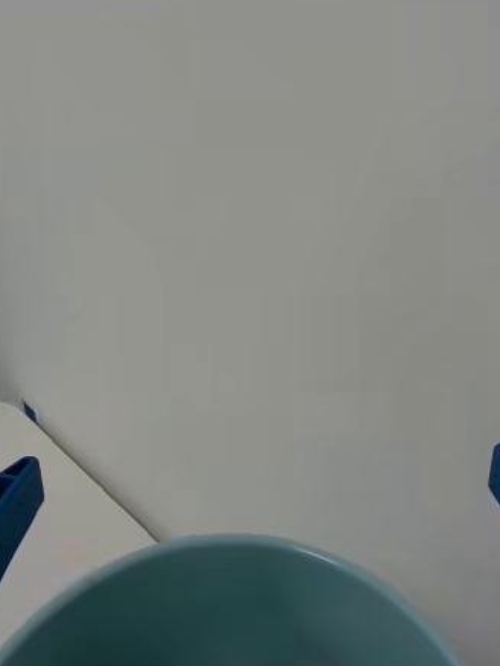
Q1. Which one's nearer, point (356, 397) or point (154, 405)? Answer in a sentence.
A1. Point (356, 397) sits closer.

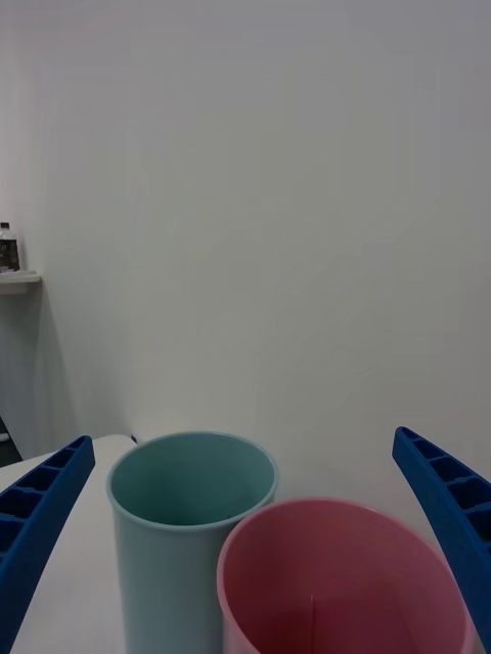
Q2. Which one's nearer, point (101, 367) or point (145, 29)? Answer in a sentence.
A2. Point (145, 29) sits closer.

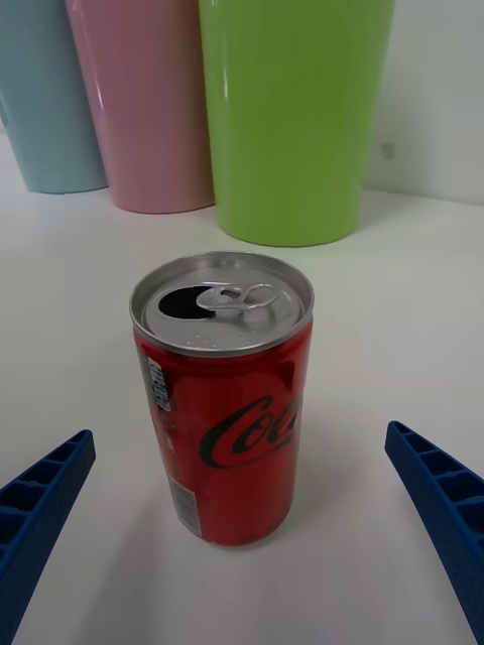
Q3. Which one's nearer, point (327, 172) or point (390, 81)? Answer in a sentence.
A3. Point (327, 172) sits closer.

